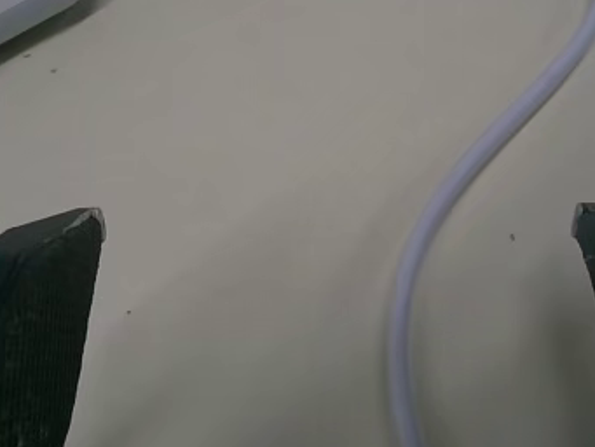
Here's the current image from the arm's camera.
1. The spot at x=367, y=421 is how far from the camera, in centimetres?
12.1
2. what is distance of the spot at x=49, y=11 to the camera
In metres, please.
0.190
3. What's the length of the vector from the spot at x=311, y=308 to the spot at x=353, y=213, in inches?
0.9
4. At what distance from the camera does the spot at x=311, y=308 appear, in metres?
0.134
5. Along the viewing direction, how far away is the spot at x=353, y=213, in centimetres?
14.2
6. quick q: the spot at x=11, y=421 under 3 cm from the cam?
no
